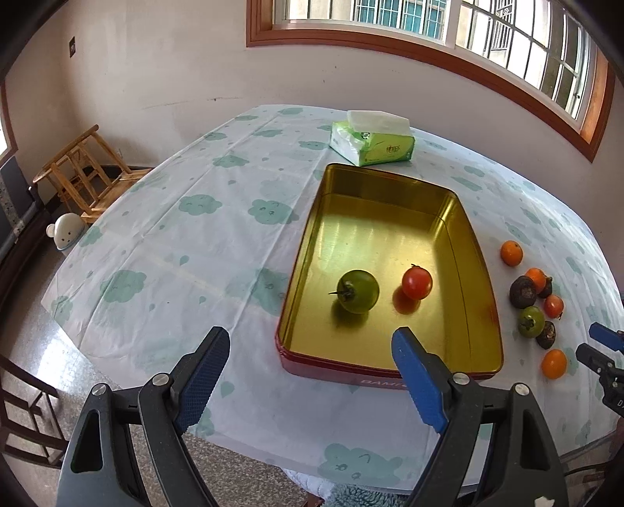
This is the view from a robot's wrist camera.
Input: Guess how far the green tomato @ column 358, row 291 is from the lens.
Output: Roughly 7.4 inches
Input: what depth is the tissue pack at
Output: Roughly 13.7 inches
Input: Quick check: width of the green tomato @ column 358, row 291?
Output: Roughly 1.4 inches
Input: Looking at this photo, what's the depth of the red tomato @ column 416, row 282?
Output: Roughly 8.0 inches
